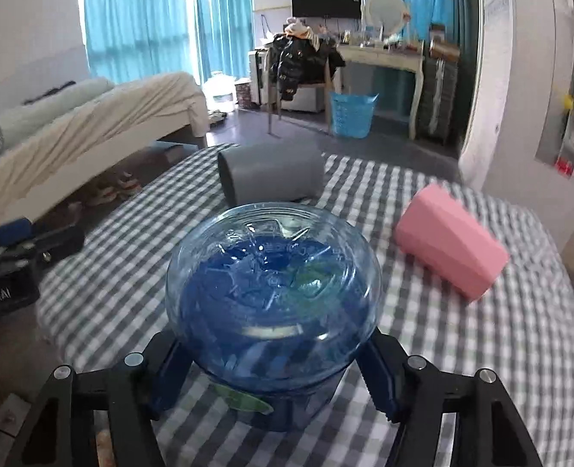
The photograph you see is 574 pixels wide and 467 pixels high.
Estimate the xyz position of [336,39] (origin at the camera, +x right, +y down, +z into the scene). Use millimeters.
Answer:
(479, -1788, 1943)

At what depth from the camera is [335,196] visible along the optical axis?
0.304m

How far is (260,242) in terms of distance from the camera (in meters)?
0.097

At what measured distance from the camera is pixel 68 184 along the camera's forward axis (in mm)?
916

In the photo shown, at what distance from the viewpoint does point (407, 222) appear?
0.204m

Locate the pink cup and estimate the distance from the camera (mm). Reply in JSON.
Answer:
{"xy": [450, 243], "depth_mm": 179}

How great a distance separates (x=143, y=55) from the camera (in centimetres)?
226.9

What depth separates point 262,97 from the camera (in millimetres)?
2484

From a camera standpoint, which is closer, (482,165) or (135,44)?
(482,165)

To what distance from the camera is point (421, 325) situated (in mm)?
173

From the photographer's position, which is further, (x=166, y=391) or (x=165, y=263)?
(x=165, y=263)

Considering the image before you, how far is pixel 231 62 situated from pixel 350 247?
11.841ft

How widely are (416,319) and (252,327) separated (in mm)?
155

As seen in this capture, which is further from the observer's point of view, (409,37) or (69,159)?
(409,37)

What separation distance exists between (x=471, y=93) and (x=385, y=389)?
239.5 centimetres

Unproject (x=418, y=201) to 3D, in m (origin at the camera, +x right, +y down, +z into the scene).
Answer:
(0.107, -0.026, 0.196)

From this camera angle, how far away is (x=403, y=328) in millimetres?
173

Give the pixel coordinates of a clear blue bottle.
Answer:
[274,294]

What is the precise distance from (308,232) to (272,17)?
10.470 ft
